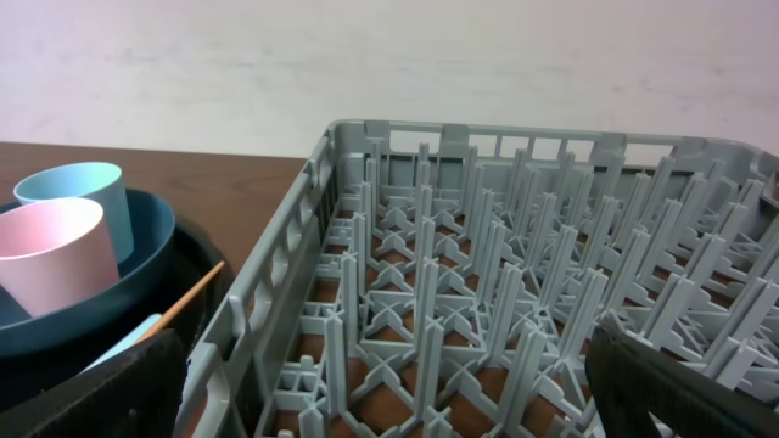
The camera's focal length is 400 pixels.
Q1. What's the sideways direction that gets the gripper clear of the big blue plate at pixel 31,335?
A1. Right.

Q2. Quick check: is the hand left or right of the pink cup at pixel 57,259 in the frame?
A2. Right.

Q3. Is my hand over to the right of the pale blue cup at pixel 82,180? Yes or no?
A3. Yes.

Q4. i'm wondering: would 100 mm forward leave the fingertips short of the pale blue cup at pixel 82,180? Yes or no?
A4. Yes.

